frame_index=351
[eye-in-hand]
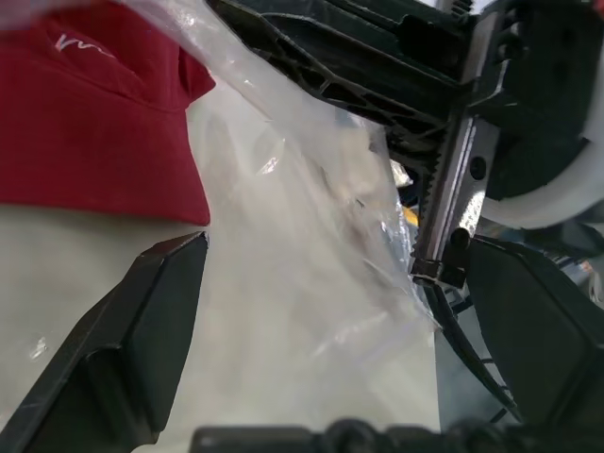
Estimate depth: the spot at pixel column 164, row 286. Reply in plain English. Along the camera's viewing axis, the spot at pixel column 164, row 286 is 71 mm out.
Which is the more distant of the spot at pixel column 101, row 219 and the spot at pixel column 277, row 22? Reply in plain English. Comparing the spot at pixel column 277, row 22 and the spot at pixel column 101, row 219, the more distant object is the spot at pixel column 101, row 219.
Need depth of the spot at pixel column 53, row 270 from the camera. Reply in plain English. By my estimate, the spot at pixel column 53, row 270 is 122 mm from the camera.
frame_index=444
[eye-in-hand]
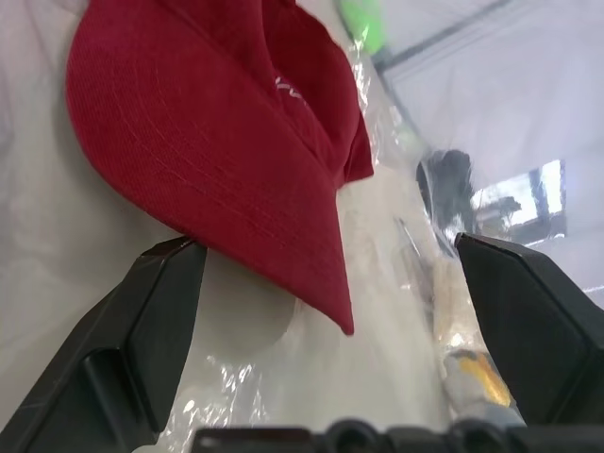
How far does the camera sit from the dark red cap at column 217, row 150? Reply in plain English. The dark red cap at column 217, row 150 has a depth from the camera of 126 mm.
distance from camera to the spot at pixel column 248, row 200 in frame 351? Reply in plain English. The distance between the lens and the spot at pixel column 248, row 200 in frame 351 is 230 mm.
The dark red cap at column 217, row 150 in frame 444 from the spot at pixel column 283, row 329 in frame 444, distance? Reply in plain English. Between the dark red cap at column 217, row 150 in frame 444 and the spot at pixel column 283, row 329 in frame 444, the distance is 74 mm.
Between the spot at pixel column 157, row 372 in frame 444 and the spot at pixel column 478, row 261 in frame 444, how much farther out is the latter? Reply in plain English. The range offset of the spot at pixel column 478, row 261 in frame 444 beyond the spot at pixel column 157, row 372 in frame 444 is 23 mm.
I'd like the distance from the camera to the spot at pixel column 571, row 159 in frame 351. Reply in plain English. In camera coordinates, the spot at pixel column 571, row 159 in frame 351 has a depth of 96 mm.
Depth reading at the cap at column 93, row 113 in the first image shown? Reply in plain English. The range from the camera to the cap at column 93, row 113 in the first image shown is 148 mm.
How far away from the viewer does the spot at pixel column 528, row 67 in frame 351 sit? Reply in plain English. The estimated depth of the spot at pixel column 528, row 67 in frame 351 from the camera is 84 mm.
